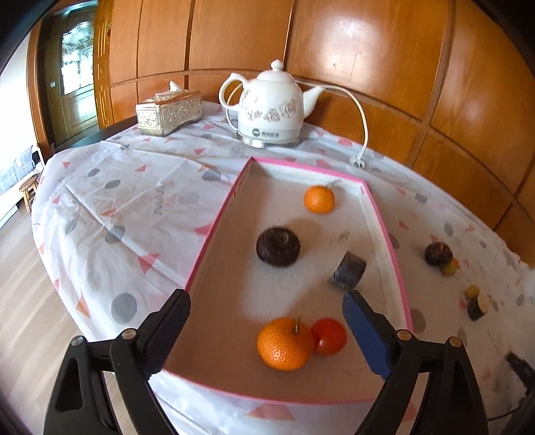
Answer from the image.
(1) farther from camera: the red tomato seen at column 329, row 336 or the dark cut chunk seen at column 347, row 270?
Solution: dark cut chunk
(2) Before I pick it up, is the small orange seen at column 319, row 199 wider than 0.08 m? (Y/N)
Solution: N
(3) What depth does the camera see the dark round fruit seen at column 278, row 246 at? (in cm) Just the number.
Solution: 18.6
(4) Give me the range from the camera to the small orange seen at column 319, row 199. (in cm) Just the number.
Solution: 24.4
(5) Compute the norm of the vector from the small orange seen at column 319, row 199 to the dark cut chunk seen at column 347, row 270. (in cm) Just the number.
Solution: 10.5
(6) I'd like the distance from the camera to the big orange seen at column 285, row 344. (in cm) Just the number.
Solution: 11.4
